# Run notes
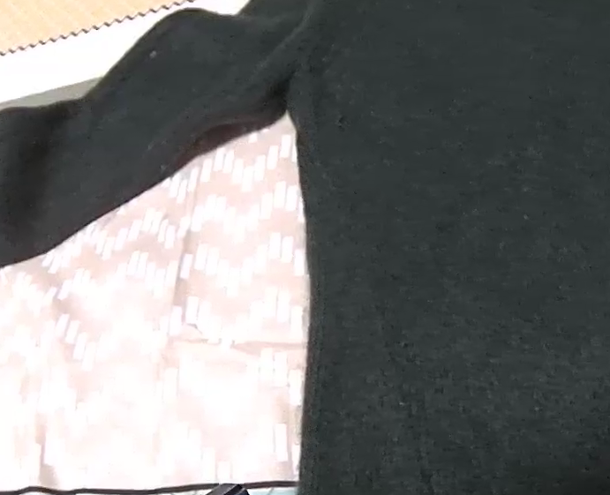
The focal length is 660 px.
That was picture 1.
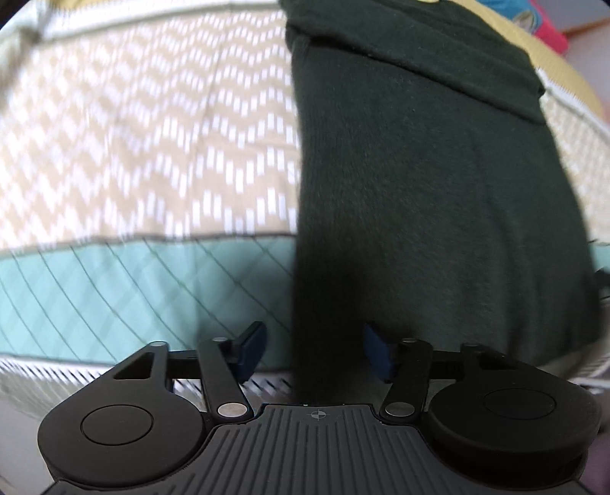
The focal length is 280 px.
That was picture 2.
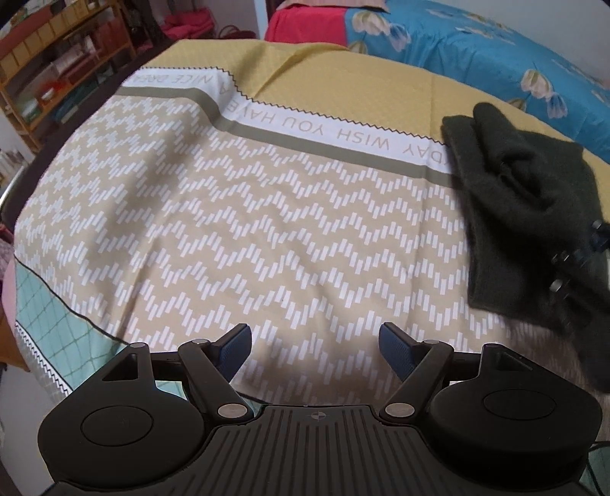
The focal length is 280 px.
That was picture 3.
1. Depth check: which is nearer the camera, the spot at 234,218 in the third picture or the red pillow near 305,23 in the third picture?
spot at 234,218 in the third picture
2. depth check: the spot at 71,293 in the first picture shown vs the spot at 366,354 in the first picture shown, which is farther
spot at 71,293 in the first picture shown
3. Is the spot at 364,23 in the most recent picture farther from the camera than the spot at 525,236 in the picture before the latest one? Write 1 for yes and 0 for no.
1
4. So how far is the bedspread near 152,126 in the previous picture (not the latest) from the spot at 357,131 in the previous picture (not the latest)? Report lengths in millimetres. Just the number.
154
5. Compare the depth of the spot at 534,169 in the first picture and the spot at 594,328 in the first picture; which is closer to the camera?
spot at 594,328 in the first picture
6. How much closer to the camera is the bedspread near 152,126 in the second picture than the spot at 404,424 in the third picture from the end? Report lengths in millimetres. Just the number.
92
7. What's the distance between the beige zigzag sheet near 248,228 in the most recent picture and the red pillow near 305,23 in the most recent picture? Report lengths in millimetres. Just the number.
796
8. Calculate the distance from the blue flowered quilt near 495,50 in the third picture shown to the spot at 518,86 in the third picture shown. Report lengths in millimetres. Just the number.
145
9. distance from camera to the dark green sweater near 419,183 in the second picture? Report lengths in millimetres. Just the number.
197
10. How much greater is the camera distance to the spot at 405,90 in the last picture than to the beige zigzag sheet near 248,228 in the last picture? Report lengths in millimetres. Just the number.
91
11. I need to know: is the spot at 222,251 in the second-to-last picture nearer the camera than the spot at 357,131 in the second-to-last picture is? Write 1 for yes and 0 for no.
1
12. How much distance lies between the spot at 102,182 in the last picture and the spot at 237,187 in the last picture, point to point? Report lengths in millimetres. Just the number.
161
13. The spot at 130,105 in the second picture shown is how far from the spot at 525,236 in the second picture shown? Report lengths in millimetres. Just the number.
363
